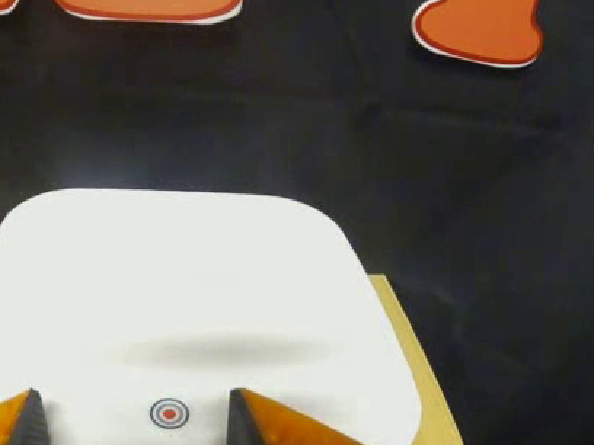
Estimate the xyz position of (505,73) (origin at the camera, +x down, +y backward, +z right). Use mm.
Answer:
(-155, -411, 222)

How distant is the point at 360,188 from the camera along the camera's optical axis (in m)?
0.49

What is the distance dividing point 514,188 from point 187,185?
392mm

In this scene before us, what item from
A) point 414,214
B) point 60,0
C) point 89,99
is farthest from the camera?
point 414,214

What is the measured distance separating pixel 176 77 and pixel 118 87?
0.05 metres

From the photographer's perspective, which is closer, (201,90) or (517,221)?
(201,90)

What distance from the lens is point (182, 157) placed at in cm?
41.0

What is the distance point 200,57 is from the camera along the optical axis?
338 millimetres

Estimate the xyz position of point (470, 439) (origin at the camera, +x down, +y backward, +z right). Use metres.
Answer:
(0.391, -0.658, 0.324)

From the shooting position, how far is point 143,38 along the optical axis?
1.031 feet

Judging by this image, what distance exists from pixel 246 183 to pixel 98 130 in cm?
15.5

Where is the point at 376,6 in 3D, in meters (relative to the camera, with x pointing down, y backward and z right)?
(-0.190, -0.337, 0.078)

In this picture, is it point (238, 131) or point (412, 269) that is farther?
point (412, 269)

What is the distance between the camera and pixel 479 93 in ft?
1.39

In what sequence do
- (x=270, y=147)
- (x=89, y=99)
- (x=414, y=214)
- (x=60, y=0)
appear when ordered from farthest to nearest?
(x=414, y=214) > (x=270, y=147) > (x=89, y=99) > (x=60, y=0)

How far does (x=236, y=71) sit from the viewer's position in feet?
1.17

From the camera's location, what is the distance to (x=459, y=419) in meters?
0.66

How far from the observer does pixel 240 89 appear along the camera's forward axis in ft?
1.21

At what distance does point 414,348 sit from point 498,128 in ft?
0.98

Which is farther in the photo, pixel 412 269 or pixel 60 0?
pixel 412 269

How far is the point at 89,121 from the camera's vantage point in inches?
14.12

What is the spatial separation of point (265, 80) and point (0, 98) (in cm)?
22.6

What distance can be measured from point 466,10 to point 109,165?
0.37 m
